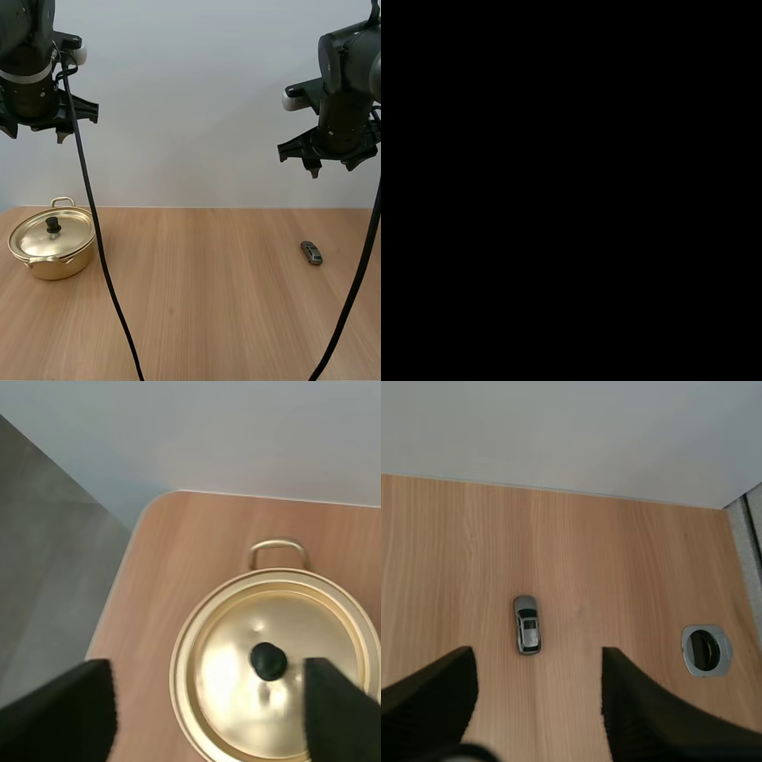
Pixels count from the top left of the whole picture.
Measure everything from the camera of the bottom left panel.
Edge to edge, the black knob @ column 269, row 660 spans 0.028 m.
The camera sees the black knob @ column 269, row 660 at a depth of 0.323 m.
